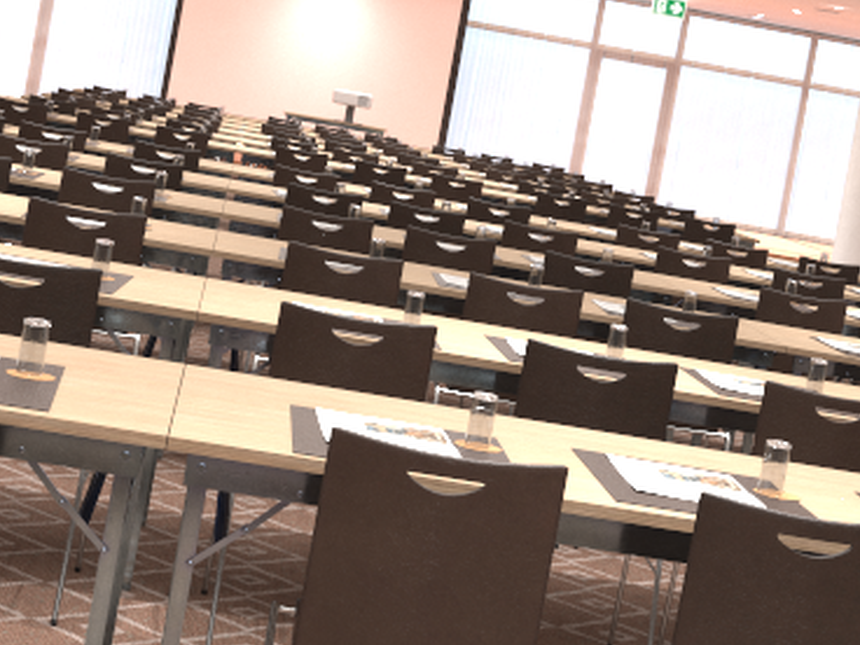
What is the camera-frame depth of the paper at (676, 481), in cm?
442.2
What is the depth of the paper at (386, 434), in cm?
435.5
